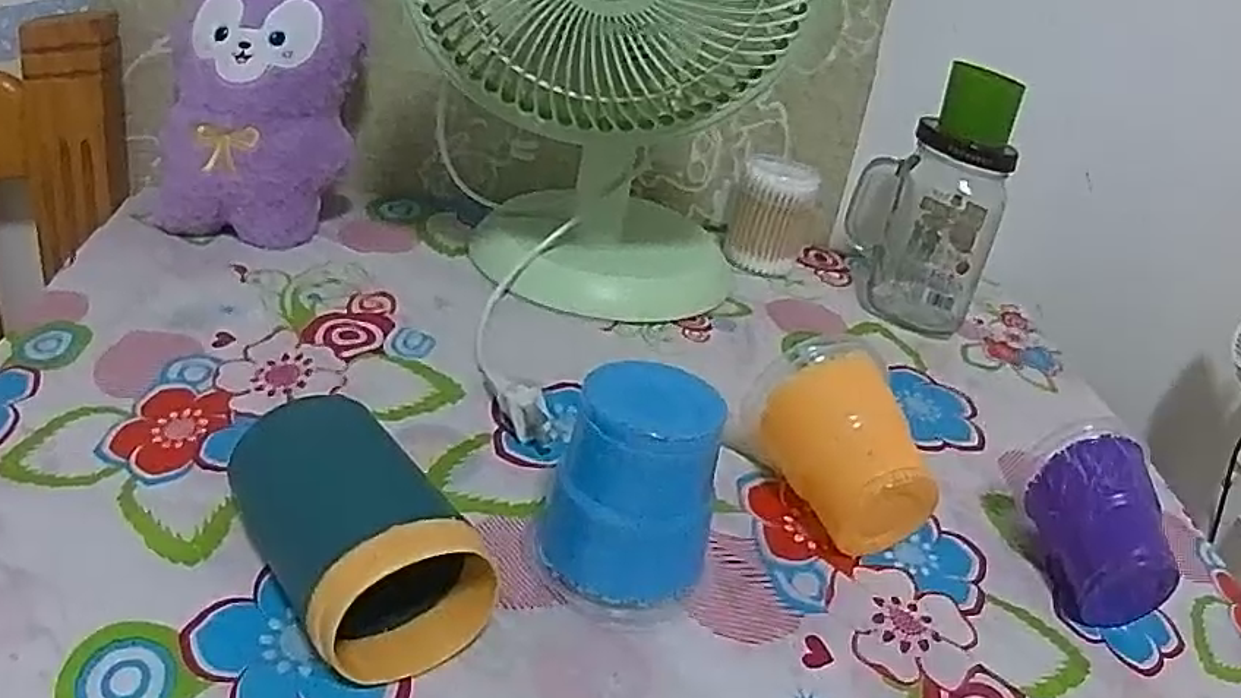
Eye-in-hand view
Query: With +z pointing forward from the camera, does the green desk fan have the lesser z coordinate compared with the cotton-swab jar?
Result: Yes.
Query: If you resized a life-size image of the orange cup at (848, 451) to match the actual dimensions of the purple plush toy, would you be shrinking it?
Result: No.
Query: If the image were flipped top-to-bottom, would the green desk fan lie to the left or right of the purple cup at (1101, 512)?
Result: Left.
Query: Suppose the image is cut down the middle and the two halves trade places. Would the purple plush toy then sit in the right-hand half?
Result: Yes.
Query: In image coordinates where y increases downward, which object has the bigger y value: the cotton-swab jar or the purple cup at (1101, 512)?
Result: The purple cup.
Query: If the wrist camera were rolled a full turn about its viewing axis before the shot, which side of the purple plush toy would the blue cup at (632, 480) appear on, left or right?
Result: Right.
